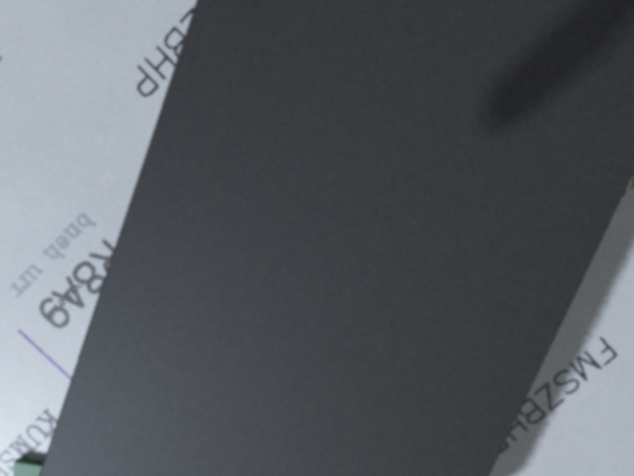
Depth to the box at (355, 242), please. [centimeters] About 21.7 centimeters.
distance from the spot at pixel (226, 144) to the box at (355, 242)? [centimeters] About 5.3 centimeters.
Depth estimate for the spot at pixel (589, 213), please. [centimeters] About 21.0 centimeters.
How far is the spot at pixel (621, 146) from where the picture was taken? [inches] About 8.1 inches.
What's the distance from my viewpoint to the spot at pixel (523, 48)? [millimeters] About 204 millimeters.
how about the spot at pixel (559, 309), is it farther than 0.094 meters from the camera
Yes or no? Yes.
